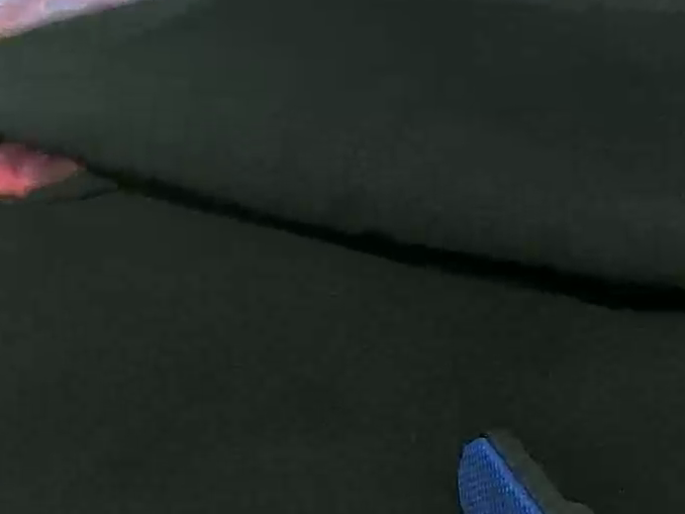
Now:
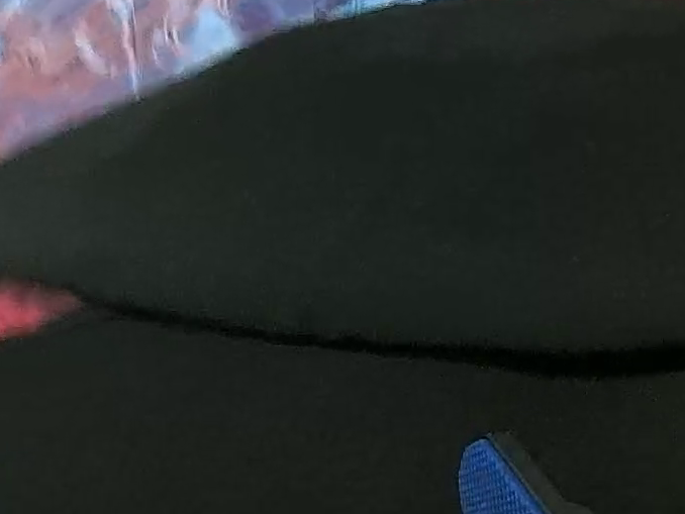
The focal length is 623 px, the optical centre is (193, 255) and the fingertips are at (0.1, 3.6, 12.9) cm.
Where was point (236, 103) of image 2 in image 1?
[275, 4]
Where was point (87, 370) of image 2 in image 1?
[78, 230]
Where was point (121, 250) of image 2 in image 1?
[136, 119]
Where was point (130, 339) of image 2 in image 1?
[133, 213]
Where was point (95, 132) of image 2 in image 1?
[122, 15]
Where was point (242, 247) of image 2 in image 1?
[267, 129]
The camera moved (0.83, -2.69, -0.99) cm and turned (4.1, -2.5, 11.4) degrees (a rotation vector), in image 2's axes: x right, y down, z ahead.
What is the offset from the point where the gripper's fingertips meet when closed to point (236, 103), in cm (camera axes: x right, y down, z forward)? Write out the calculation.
Match in image 1: (275, 4)
Lens distortion: too large to triangulate
Depth by eye ≈ 24.1 cm
Right of the camera = (x - centre x) * depth / focal length = (236 - 193) * 24.1 / 623 = 1.7 cm
Down from the camera = (y - centre y) * depth / focal length = (103 - 255) * 24.1 / 623 = -5.9 cm
Offset = (right, down, depth) - fingertips = (1.7, -5.9, 24.1) - (0.1, 3.6, 12.9) = (1.6, -9.5, 11.2) cm
Is that point where the fingertips would close? no
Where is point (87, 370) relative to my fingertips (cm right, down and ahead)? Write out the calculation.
Match in image 1: (78, 230)
Lens distortion: small
Corrected for the turn = (78, 230) rotated by (-4.1, 2.5, -11.4) degrees = (107, 295)
Parallax in y = 295 - 370 = -75 px
Pixels from centre = 295 - 255 = 40 px
Depth = (focal length * move down - pixels from centre * move ahead) / parallax = (623 * (-2.69) - 40 * (-0.99)) / (-75) = (-1675.87 - (-39.6)) / (-75) = -1636.27 / (-75) = 21.8 cm
Right of the camera = (x - centre x) * depth / focal length = (87 - 193) * 21.8 / 623 = -3.7 cm
Down from the camera = (y - centre y) * depth / focal length = (370 - 255) * 21.8 / 623 = 4.0 cm
Offset = (right, down, depth) - fingertips = (-3.7, 4.0, 21.8) - (0.1, 3.6, 12.9) = (-3.8, 0.4, 8.9) cm
Is that point where the fingertips would close? no
